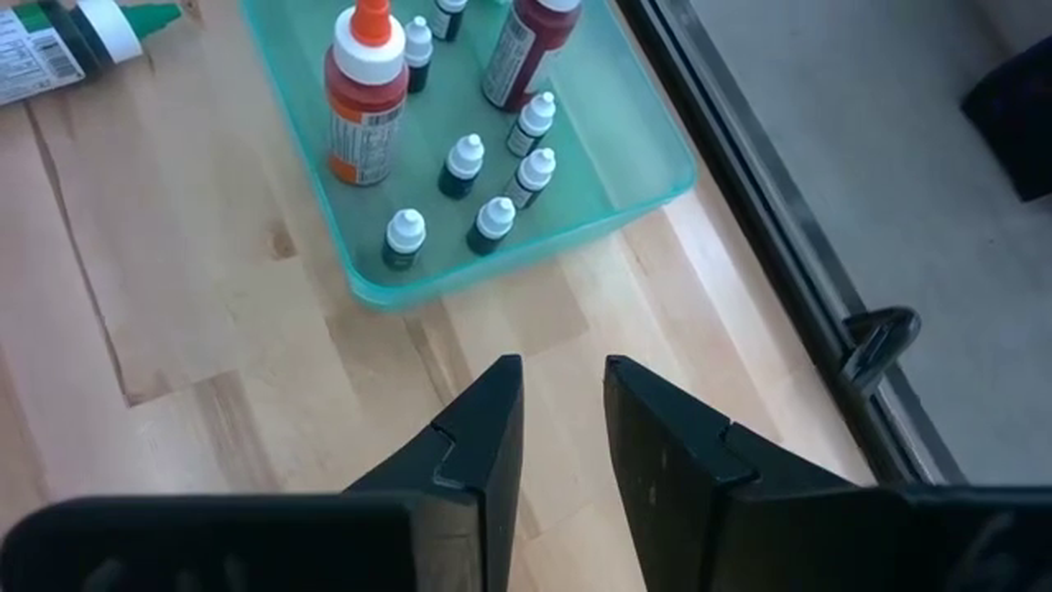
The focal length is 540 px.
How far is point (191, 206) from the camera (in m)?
0.260
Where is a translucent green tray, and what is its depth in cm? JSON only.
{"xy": [615, 138], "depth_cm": 32.7}
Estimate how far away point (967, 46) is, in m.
2.226
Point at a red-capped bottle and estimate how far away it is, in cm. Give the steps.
Location: (528, 23)
Endpoints: (500, 34), (551, 60)
Span in the image = sqrt((551 - 500)**2 + (60 - 34)**2) = 57 px
Physical span ~ 3.1 cm
Distance from the camera = focal length * physical span / span in the image = 540 * 3.1 / 57 = 29.4 cm
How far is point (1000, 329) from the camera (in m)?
1.749
